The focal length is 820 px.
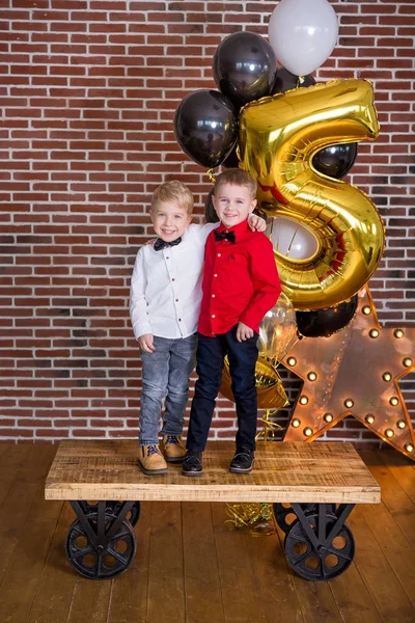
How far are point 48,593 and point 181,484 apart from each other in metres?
0.56

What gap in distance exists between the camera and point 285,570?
9.41ft

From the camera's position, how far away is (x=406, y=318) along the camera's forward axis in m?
4.19

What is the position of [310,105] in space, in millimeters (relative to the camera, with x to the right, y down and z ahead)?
(352, -702, 2807)

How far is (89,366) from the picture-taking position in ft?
13.7

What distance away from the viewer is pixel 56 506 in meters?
3.43

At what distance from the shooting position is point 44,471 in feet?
12.6

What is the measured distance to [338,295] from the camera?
3.03m

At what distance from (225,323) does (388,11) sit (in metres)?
2.09

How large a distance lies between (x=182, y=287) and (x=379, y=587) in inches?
47.5

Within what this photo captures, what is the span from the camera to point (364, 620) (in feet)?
8.33

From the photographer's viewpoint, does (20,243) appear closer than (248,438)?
No

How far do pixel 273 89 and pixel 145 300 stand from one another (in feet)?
3.04

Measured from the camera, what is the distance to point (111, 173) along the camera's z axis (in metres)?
4.05

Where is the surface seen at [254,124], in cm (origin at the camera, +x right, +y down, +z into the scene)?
(16, -64, 282)

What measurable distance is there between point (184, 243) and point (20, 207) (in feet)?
4.96

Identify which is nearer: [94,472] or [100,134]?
[94,472]

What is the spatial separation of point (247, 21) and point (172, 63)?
0.41 meters

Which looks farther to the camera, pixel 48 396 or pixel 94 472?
pixel 48 396

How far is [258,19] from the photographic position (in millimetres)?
3961

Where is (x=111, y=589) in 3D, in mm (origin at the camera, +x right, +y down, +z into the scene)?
(-316, 915, 2713)
